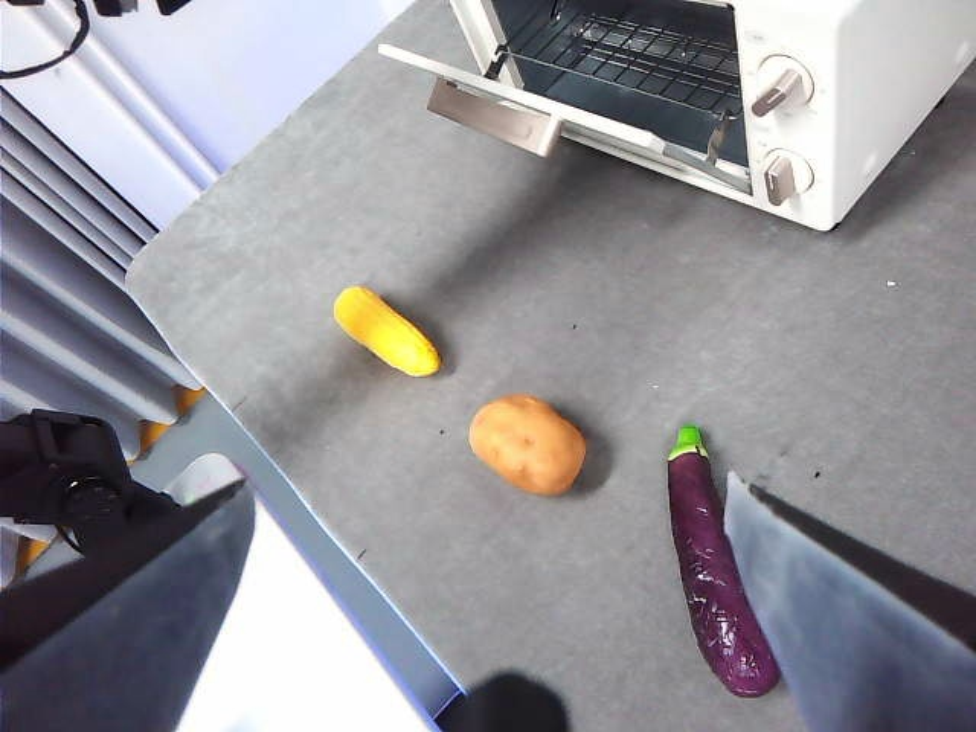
the oven vs the eggplant, which is further away
Format: JSON
=> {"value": "oven"}
How wide is the tan potato, so I know how far to open the claw, in mm? Format: JSON
=> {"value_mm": 57}
teleop here, will the yellow vegetable @ <360, 311> fit between the pads at 100 millimetres open? Format: JSON
=> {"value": true}
Please, the length of the tan potato, in mm? Format: JSON
=> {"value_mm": 83}
